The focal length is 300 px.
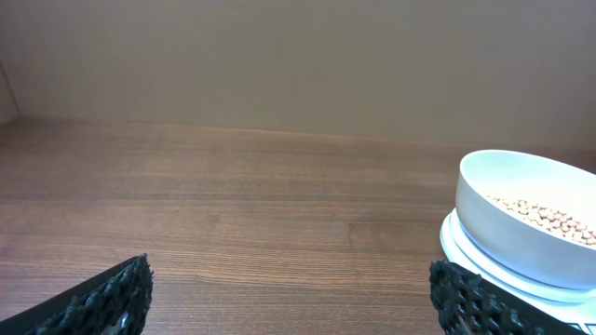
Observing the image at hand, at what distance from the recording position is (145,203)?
0.384 meters

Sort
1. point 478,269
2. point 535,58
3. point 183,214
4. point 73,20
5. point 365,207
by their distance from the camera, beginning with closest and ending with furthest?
1. point 478,269
2. point 183,214
3. point 365,207
4. point 73,20
5. point 535,58

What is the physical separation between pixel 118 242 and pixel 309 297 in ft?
0.695

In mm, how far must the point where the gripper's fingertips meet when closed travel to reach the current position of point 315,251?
247

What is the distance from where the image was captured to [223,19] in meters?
0.512

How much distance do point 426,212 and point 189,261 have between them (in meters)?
0.306

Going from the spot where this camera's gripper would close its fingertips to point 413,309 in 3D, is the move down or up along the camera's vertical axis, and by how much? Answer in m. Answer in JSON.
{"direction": "down", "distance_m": 0.098}

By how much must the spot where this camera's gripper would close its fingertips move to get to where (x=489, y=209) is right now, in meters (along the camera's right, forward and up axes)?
(0.166, 0.166, -0.003)

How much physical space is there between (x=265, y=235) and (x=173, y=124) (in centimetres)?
36.9

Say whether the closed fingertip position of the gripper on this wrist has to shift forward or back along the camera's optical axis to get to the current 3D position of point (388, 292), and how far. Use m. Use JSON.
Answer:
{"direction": "forward", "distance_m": 0.199}

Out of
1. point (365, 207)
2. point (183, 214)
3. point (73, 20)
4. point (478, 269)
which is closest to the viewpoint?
point (478, 269)

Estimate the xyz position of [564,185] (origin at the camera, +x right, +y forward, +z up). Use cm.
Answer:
(29.8, 33.6, -2.0)

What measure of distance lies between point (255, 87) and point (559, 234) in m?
0.493

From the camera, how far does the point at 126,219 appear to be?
35.5 centimetres

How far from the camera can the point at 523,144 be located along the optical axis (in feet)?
2.117

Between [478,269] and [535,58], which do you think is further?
[535,58]

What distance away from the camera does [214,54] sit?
54.2 cm

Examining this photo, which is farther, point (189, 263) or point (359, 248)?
point (359, 248)

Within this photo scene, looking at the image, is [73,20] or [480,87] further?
[480,87]

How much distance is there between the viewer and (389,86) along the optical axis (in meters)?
0.576

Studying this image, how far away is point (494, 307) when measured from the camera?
2.73 inches

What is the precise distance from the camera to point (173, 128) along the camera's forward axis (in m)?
0.585

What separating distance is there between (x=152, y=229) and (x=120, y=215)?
51 mm

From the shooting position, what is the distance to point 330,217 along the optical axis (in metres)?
0.389

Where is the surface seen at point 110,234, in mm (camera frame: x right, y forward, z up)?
(-209, 331, -74)

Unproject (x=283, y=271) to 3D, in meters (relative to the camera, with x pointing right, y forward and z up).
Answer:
(-0.016, 0.308, -0.105)

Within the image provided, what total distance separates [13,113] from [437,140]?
83.9 centimetres
